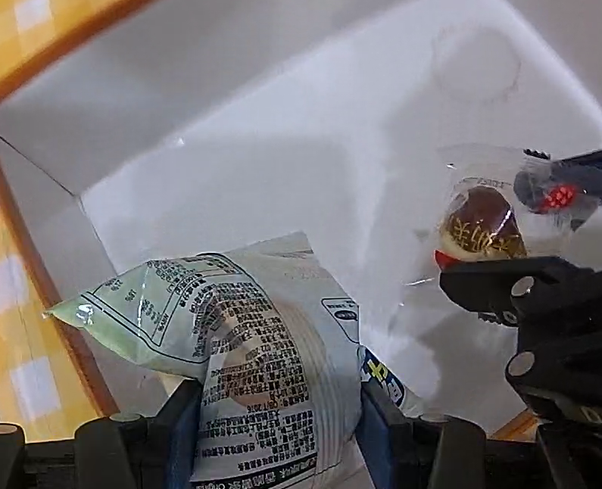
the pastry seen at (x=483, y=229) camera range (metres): 0.176
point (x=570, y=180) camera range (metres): 0.167
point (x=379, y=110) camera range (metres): 0.311
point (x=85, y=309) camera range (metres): 0.149
